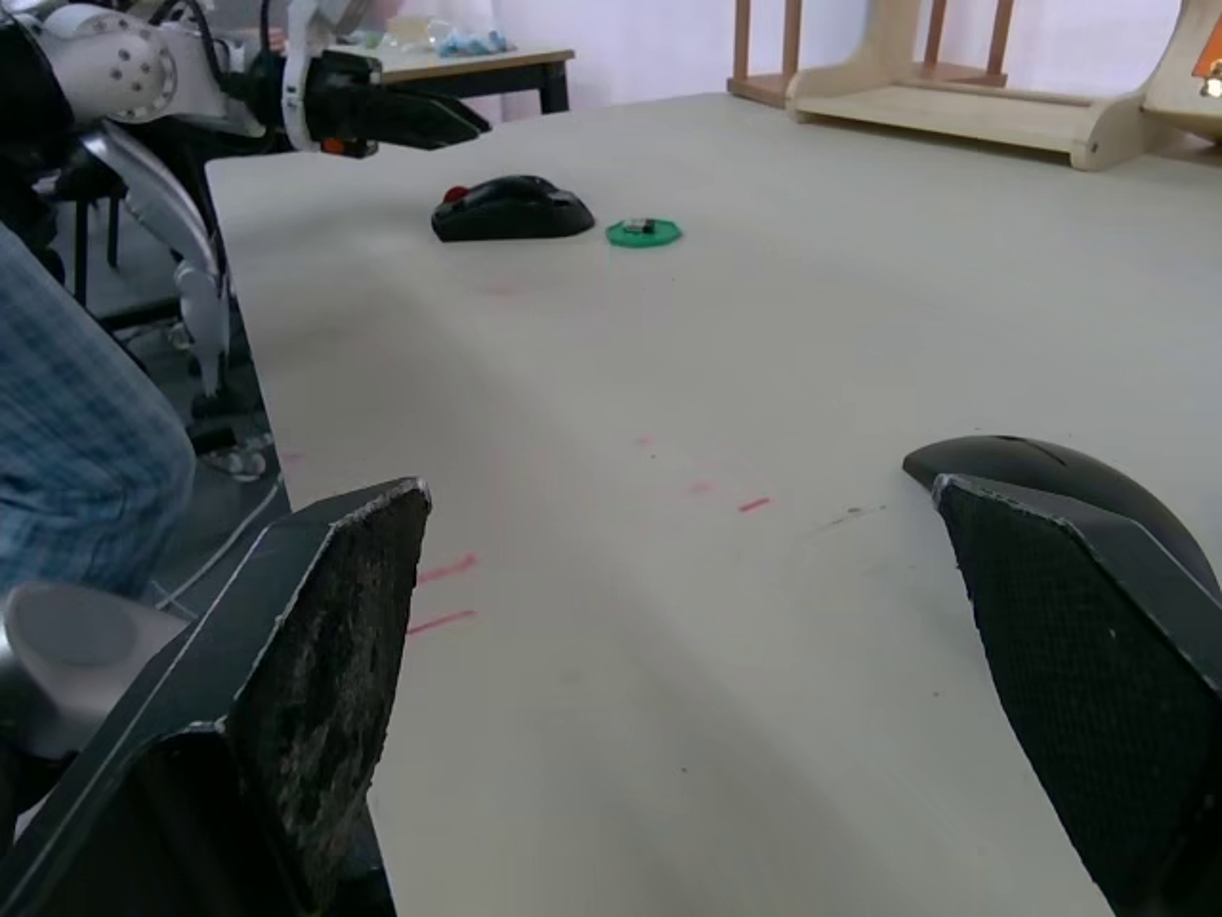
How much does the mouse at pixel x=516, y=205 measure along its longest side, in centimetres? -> About 10 cm, I think.
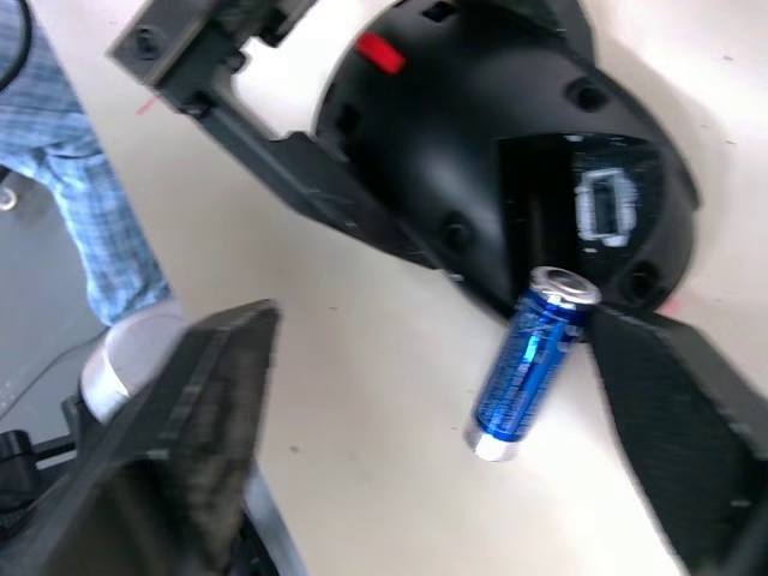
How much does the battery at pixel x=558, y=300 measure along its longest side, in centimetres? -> About 5 cm, I think.
